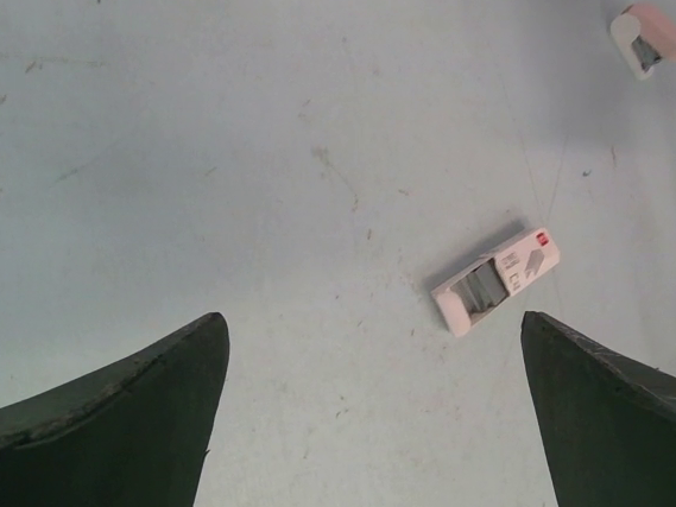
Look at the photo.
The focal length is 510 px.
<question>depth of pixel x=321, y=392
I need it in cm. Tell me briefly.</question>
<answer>From the viewpoint of this photo, pixel x=321, y=392 is 26.6 cm away.</answer>
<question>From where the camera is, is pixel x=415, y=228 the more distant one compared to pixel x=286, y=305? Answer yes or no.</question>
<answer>yes</answer>
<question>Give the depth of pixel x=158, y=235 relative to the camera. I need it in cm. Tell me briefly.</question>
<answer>In camera coordinates, pixel x=158, y=235 has a depth of 24.1 cm.</answer>
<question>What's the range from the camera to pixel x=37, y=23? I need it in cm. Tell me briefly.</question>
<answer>The distance between the lens and pixel x=37, y=23 is 23.3 cm.</answer>
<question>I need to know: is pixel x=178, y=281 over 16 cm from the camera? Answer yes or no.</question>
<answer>yes</answer>
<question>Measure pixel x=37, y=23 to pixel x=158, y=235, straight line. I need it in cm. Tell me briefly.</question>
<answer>The Euclidean distance from pixel x=37, y=23 to pixel x=158, y=235 measures 10.4 cm.</answer>
